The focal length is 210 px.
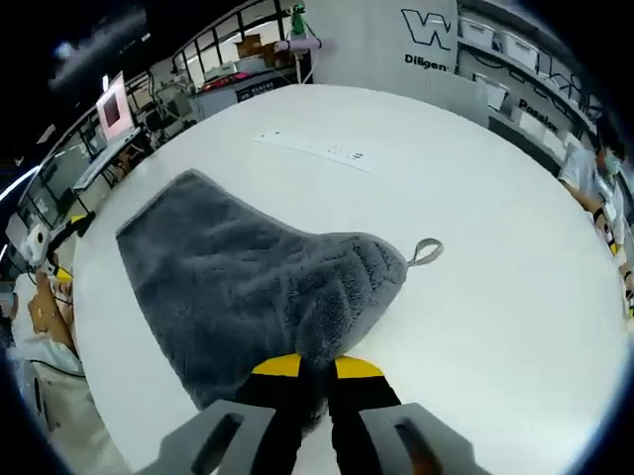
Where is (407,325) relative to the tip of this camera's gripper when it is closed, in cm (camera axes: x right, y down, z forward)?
(7.0, 1.0, 4.1)

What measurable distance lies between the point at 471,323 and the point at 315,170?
291mm

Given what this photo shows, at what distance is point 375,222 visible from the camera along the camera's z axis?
0.237m

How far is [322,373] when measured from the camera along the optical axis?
0.099 meters

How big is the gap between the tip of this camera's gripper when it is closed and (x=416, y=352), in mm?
85

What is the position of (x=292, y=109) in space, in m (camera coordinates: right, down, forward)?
(-0.077, -0.438, 0.520)

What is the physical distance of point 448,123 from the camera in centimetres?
44.9

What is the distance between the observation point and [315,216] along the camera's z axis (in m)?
0.249

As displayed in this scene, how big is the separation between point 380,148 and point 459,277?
0.881 ft

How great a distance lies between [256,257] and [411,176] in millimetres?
258

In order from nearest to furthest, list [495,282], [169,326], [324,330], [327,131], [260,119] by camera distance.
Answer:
1. [324,330]
2. [169,326]
3. [495,282]
4. [327,131]
5. [260,119]

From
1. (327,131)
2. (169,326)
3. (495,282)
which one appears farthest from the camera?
(327,131)

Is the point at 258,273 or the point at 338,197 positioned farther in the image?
the point at 338,197

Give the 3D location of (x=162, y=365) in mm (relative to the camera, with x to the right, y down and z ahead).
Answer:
(-167, 121, 153)

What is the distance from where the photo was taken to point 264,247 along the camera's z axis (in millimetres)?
190

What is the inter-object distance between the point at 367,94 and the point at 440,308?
79.9 centimetres

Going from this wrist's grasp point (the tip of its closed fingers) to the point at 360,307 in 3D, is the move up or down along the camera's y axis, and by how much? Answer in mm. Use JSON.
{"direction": "up", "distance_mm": 25}

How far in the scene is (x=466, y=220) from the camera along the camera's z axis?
231mm

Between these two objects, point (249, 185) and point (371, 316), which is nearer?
point (371, 316)

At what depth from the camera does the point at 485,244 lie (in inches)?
8.13

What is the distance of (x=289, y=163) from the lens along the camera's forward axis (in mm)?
323

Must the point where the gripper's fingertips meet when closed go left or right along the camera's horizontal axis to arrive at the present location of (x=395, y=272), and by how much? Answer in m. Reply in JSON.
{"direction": "right", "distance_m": 0.038}

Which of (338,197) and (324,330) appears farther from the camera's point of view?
(338,197)

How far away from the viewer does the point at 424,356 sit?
0.150 meters

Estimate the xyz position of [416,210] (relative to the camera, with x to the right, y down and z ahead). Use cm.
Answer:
(12.7, -5.6, 24.4)

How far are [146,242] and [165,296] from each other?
0.127 m

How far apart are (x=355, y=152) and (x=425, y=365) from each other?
33.2 centimetres
